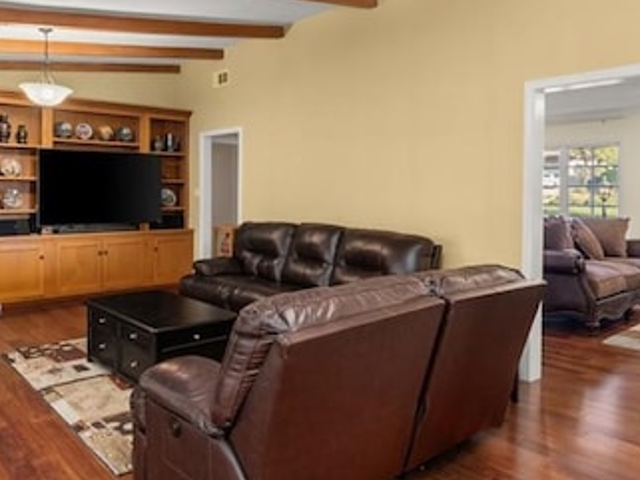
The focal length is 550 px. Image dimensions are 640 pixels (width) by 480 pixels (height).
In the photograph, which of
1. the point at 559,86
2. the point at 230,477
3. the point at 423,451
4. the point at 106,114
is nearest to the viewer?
the point at 230,477

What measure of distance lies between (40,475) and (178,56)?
15.1 feet

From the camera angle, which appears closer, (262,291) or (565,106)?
(262,291)

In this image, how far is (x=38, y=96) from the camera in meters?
4.66

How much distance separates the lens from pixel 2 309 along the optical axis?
223 inches

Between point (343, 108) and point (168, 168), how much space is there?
10.3 feet

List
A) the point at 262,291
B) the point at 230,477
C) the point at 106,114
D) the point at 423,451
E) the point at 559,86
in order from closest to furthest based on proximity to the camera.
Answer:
the point at 230,477
the point at 423,451
the point at 559,86
the point at 262,291
the point at 106,114

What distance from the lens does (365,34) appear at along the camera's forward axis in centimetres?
488

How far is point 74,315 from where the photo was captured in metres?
5.64

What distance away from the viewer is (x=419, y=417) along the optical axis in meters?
2.62

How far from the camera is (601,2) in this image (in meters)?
3.52

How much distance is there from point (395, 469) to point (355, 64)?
140 inches

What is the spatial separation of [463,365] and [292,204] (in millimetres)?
3408

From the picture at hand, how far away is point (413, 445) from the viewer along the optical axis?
267cm

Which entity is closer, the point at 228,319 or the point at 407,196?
the point at 228,319

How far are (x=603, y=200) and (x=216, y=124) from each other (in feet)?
18.4

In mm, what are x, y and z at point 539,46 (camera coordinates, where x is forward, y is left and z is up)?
(3810, -1459, 1326)

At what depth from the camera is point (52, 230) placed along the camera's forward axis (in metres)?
6.09

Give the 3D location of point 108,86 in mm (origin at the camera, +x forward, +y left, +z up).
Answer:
(6643, 2730, 1981)

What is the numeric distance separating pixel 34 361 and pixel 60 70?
365 centimetres

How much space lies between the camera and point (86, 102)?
6137 mm

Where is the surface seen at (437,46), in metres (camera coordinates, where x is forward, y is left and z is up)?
(4.36, -0.91, 1.55)

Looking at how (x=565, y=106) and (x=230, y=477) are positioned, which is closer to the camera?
(x=230, y=477)
